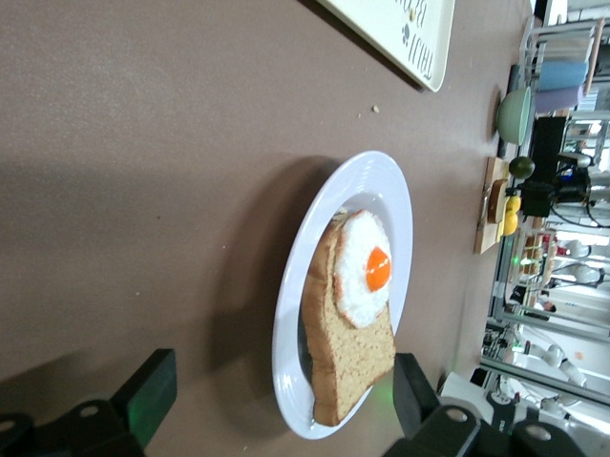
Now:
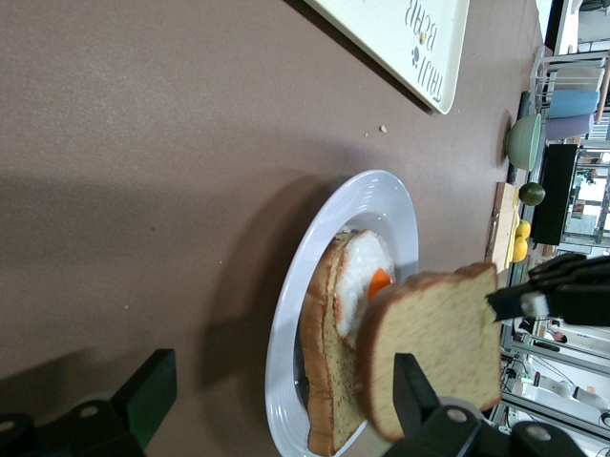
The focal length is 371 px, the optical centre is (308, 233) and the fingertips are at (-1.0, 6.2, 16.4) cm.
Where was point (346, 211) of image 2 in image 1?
[342, 193]
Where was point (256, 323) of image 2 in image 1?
[260, 306]
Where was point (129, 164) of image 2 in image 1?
[133, 155]
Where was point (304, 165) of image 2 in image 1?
[300, 149]
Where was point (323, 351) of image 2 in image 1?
[324, 328]
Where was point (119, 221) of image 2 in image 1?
[127, 212]
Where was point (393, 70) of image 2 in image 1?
[384, 49]
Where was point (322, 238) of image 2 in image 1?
[320, 220]
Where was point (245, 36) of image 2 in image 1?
[239, 22]
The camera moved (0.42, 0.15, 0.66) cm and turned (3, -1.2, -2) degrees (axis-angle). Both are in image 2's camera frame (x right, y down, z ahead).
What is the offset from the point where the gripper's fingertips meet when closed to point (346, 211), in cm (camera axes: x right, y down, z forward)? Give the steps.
Match in image 1: (342, 193)
Lens distortion: small
With the camera's turn undone = (342, 193) rotated by (-3, 1.2, 2) degrees = (351, 214)
Shift in x = 351 − 346 = 5 px, too small to triangulate
Depth ≈ 24.3 cm
Right of the camera = (x − centre x) × depth / focal length = (346 − 308) × 24.3 / 371 = 2.5 cm
Down from the camera = (y − centre y) × depth / focal length = (211 − 233) × 24.3 / 371 = -1.4 cm
Offset = (right, down, depth) − fingertips = (2.5, -1.4, 24.3) − (-1.0, 6.2, 16.4) = (3.5, -7.6, 7.9) cm
Between the fingers? no
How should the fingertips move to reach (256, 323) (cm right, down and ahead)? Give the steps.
Match in image 1: (260, 306)
Lens distortion: small
With the camera's turn undone = (260, 306) rotated by (-3, 1.2, 2) degrees = (264, 325)
Shift in x = 264 − 256 = 8 px, too small to triangulate
Depth ≈ 23.4 cm
Right of the camera = (x − centre x) × depth / focal length = (256 − 308) × 23.4 / 371 = -3.3 cm
Down from the camera = (y − centre y) × depth / focal length = (323 − 233) × 23.4 / 371 = 5.7 cm
Offset = (right, down, depth) − fingertips = (-3.3, 5.7, 23.4) − (-1.0, 6.2, 16.4) = (-2.3, -0.5, 7.0) cm
Between the fingers? no
